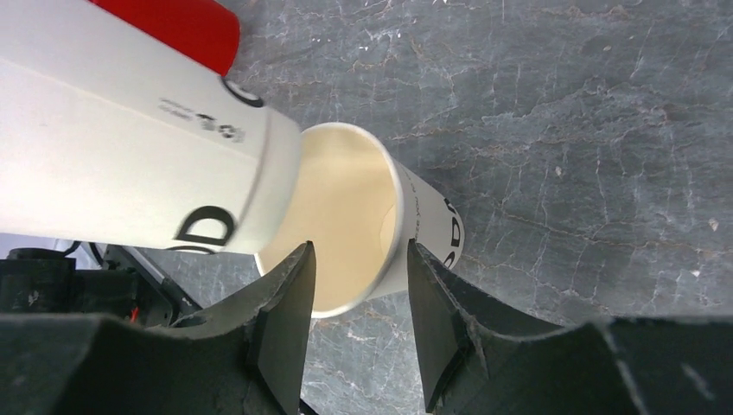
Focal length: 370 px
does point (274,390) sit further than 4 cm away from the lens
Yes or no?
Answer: yes
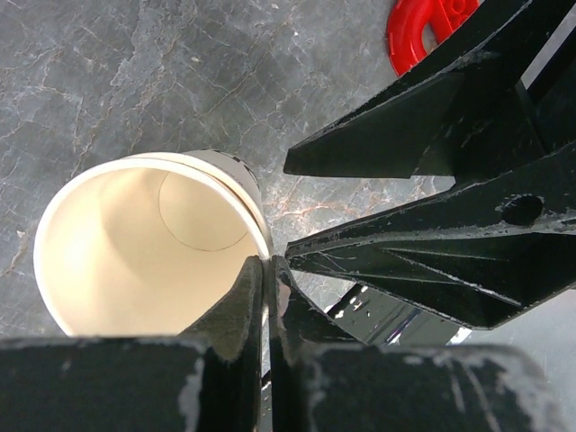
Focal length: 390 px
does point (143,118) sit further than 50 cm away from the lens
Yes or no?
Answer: no
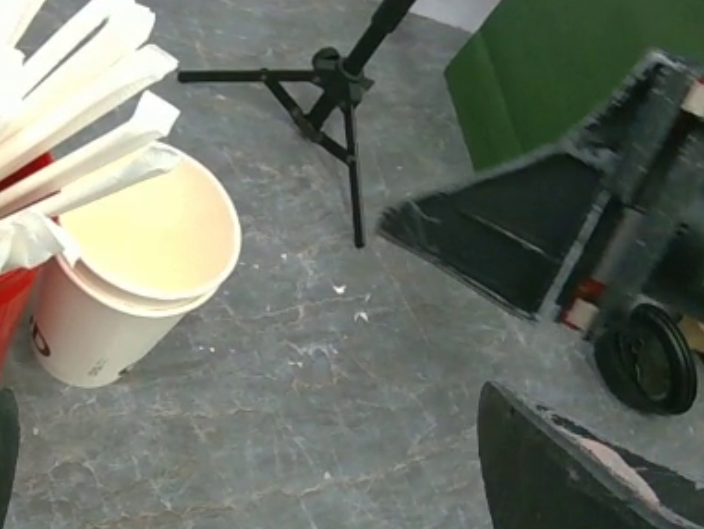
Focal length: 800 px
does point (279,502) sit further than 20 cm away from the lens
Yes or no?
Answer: yes
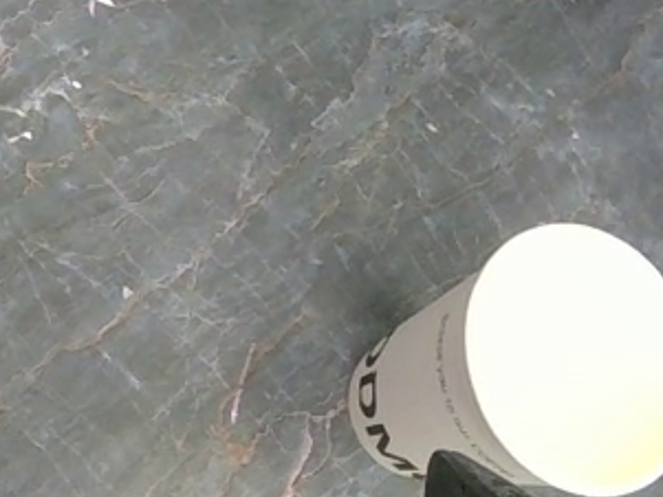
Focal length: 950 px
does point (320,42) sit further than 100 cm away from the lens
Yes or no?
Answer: no
